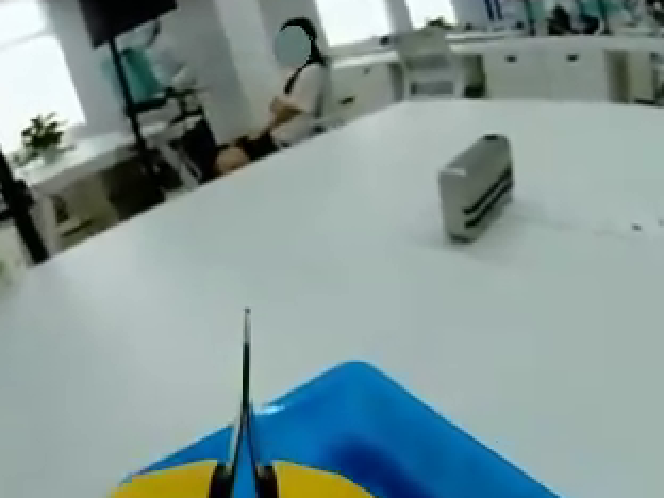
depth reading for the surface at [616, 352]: 23.3 centimetres
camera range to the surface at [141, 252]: 54.1 centimetres
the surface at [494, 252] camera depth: 37.1 centimetres
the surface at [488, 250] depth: 37.6 centimetres
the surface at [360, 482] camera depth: 19.6 centimetres
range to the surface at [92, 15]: 159.2 centimetres
